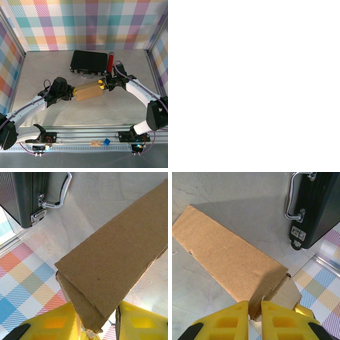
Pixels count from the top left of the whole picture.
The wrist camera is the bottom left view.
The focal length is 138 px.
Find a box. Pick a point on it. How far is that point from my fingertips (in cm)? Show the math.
Where the fingertips would meet: at (98, 308), depth ≈ 9.3 cm
Box: at (125, 249), depth ≈ 9.3 cm
Forward = object depth - fingertip depth = 9.3 - 9.3 = 0.0 cm
Right of the fingertips ≈ 1.9 cm
Down from the fingertips ≈ -4.0 cm
Straight-line distance = sqrt(forward^2 + right^2 + down^2) = sqrt(0.0^2 + 1.9^2 + (-4.0)^2) = 4.4 cm
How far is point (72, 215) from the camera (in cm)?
28.1
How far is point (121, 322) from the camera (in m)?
0.07
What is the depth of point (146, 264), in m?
0.09
